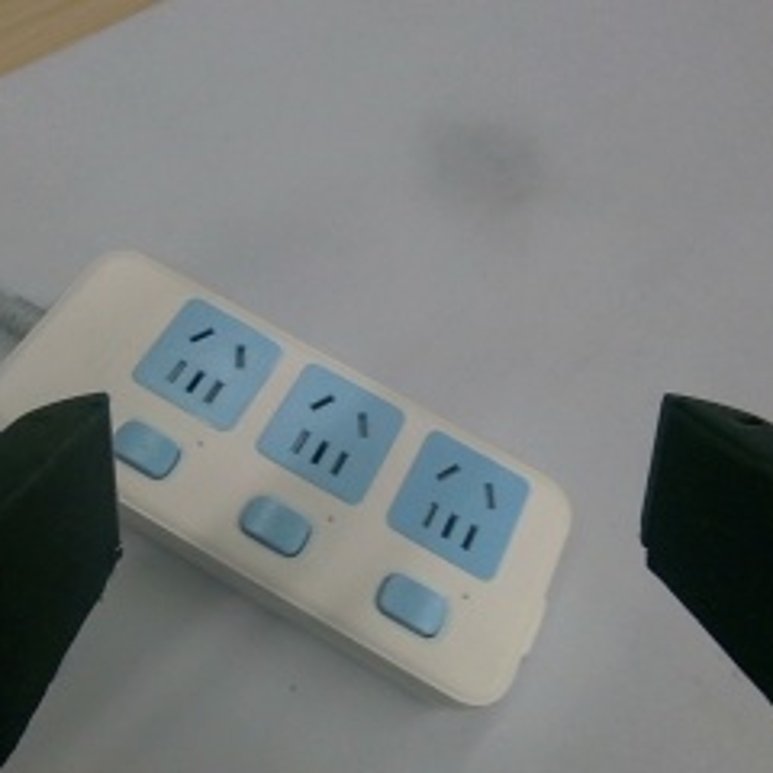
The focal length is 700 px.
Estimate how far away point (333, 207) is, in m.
0.277
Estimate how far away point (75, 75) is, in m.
0.286
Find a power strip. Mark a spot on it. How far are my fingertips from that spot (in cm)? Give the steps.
Where the fingertips would meet: pixel (378, 433), depth ≈ 11.4 cm
Power strip: pixel (310, 487), depth ≈ 19.5 cm
Forward = object depth - fingertip depth = 19.5 - 11.4 = 8.1 cm
Right of the fingertips ≈ -1.2 cm
Down from the fingertips ≈ 2.1 cm
Straight-line distance = √(forward² + right² + down²) = √(8.1² + (-1.2)² + 2.1²) = 8.5 cm
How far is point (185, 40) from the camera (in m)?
0.304
